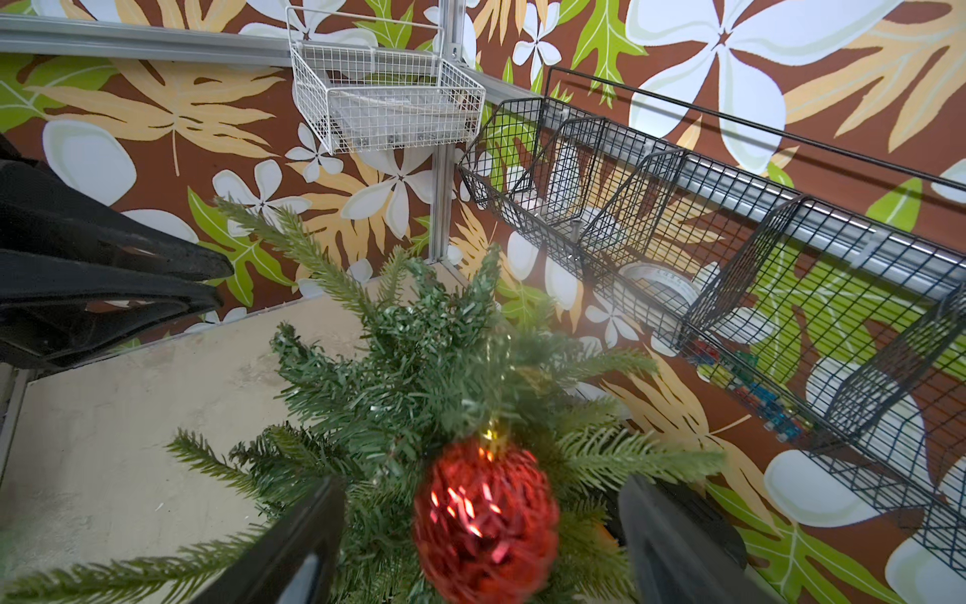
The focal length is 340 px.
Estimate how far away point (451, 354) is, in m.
0.16
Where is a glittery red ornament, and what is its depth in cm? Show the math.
Location: (488, 512)
Opposite edges: (414, 521), (557, 521)
Size in pixels = 557 - 414 = 143 px
True size ~ 5.1 cm
Depth = focal length * true size / size in pixels = 340 * 5.1 / 143 = 12.1 cm
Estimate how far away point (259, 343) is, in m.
0.60
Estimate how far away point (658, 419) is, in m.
0.52
